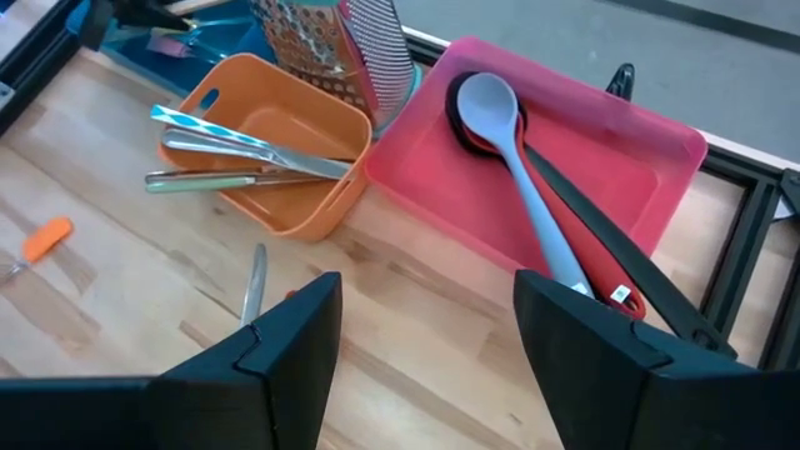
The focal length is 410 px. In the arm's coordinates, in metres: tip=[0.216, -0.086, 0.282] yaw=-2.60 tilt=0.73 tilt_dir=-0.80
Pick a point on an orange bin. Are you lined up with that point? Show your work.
Orange bin: at (268, 105)
Where the gripper would land if it went straight down: (474, 347)
Error right in the picture ~ -0.228 m
Error up in the picture ~ 0.282 m
Picture right, in the arm's axes = (cos(yaw), sin(yaw)) = (cos(-2.60), sin(-2.60)) = (-0.857, -0.516)
Picture up, in the arm's axes = (-sin(yaw), cos(yaw)) = (0.516, -0.857)
Move = error right * picture right + error up * picture up = -0.228 * (-0.857, -0.516) + 0.282 * (0.516, -0.857) = (0.341, -0.124) m
Target = tip + move = (0.216, -0.086) + (0.341, -0.124) = (0.557, -0.210) m
Length of the move = sqrt(0.341**2 + (-0.124)**2) = 0.363 m
Lined up (within 0.02 m)? 0.363 >= 0.02, so no
